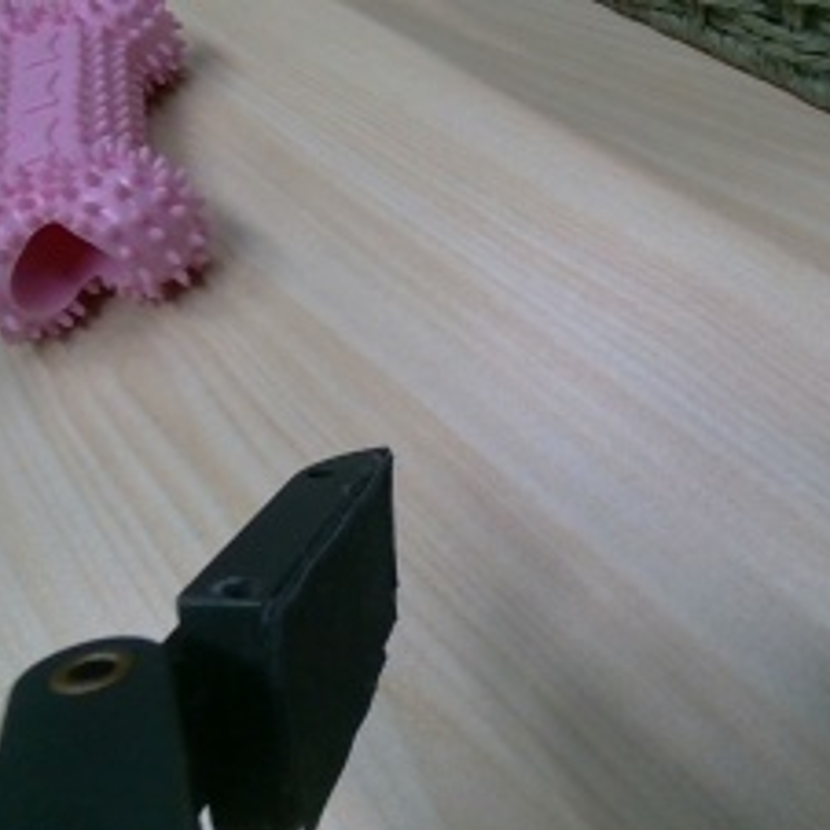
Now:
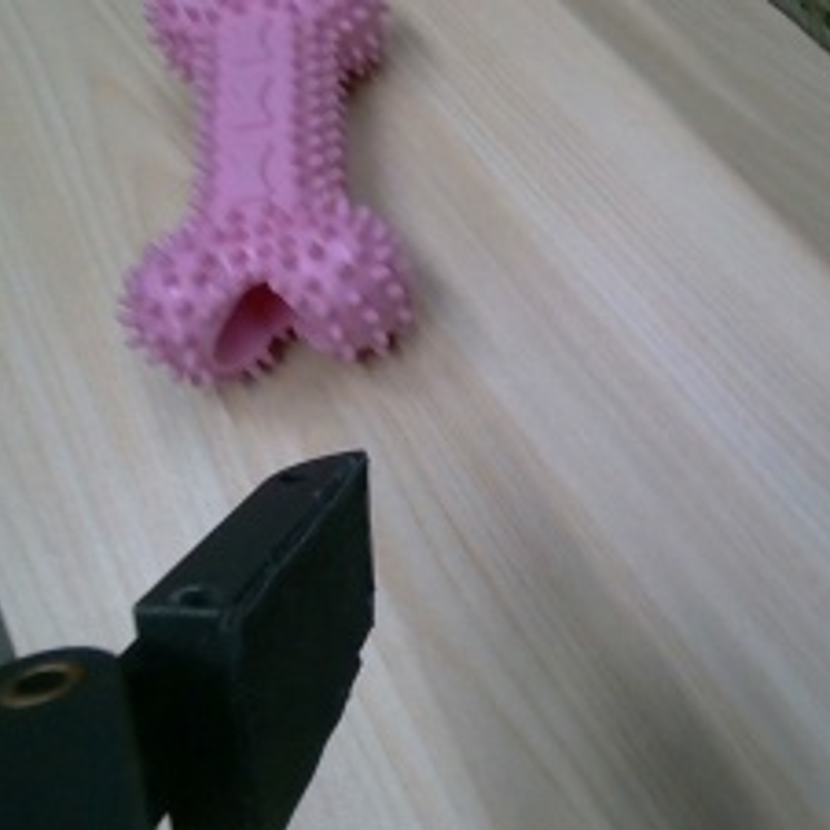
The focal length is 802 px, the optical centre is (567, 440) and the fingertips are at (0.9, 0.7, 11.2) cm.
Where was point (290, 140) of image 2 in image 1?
[75, 110]
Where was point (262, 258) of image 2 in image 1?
[47, 199]
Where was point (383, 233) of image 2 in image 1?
[161, 162]
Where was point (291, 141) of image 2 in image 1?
[77, 111]
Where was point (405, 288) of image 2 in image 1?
[193, 213]
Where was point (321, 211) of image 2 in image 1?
[100, 152]
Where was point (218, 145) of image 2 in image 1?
[9, 127]
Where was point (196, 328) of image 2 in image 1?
out of view
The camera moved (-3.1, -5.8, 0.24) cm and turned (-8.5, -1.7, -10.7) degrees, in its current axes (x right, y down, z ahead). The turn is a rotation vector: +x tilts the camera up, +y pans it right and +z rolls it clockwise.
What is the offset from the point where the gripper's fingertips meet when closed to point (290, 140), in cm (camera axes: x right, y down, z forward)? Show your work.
Match in image 1: (75, 110)
Lens distortion: small
Without the rotation = (75, 110) rotated by (8.5, 1.7, 10.7) degrees = (152, -124)
Disparity in y = -124 - 140 = -264 px
Pixels from centre = -124 - 440 = -564 px
Depth = (focal length × move down - pixels from centre × move ahead) / disparity = (802 × (-5.8) - (-564) × 0.24) / (-264) = (-4651.6 - (-135.36)) / (-264) = -4516.24 / (-264) = 17.1 cm
Right of the camera = (x - centre x) × depth / focal length = (290 - 567) × 17.1 / 802 = -5.9 cm
Down from the camera = (y - centre y) × depth / focal length = (140 - 440) × 17.1 / 802 = -6.4 cm
Offset = (right, down, depth) - fingertips = (-5.9, -6.4, 17.1) - (0.9, 0.7, 11.2) = (-6.8, -7.1, 5.9) cm
Is that point where the fingertips would close? no
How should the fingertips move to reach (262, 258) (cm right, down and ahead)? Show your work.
Match in image 1: (47, 199)
Lens distortion: small
Without the rotation = (47, 199) rotated by (8.5, 1.7, 10.7) degrees = (114, -29)
Disparity in y = -29 - 258 = -287 px
Pixels from centre = -29 - 440 = -469 px
Depth = (focal length × move down - pixels from centre × move ahead) / disparity = (802 × (-5.8) - (-469) × 0.24) / (-287) = (-4651.6 - (-112.56)) / (-287) = -4539.04 / (-287) = 15.8 cm
Right of the camera = (x - centre x) × depth / focal length = (262 - 567) × 15.8 / 802 = -6.0 cm
Down from the camera = (y - centre y) × depth / focal length = (258 - 440) × 15.8 / 802 = -3.6 cm
Offset = (right, down, depth) - fingertips = (-6.0, -3.6, 15.8) - (0.9, 0.7, 11.2) = (-6.9, -4.3, 4.6) cm
Is that point where the fingertips would close? no
